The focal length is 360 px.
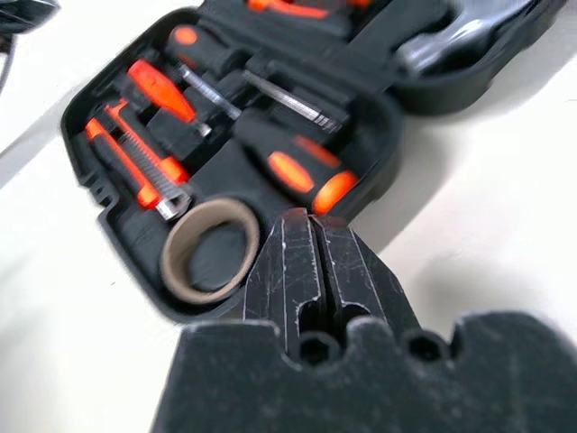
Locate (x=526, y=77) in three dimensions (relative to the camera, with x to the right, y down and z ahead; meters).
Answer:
(0.129, -0.073, 0.187)

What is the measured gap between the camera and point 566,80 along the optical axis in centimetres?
17.8

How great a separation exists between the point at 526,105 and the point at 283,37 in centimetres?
14.3

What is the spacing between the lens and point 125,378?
0.198 metres

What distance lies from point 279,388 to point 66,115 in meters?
0.281

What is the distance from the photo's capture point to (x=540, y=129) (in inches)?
6.77

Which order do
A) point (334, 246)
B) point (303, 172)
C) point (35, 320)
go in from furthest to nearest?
point (35, 320), point (303, 172), point (334, 246)

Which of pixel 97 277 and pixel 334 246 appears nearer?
pixel 334 246

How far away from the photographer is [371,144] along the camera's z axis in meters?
0.180

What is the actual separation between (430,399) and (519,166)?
0.162 metres

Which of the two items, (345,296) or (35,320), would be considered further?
(35,320)

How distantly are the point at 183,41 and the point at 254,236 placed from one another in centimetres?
17.5

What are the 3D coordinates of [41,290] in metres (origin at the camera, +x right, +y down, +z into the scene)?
(-0.175, 0.055, 0.253)

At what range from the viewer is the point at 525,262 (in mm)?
151

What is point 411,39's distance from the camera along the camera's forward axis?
0.624 ft

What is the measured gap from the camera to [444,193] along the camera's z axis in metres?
0.175

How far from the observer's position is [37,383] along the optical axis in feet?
0.703

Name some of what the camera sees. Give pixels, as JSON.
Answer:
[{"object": "tape ring", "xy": [209, 247]}]
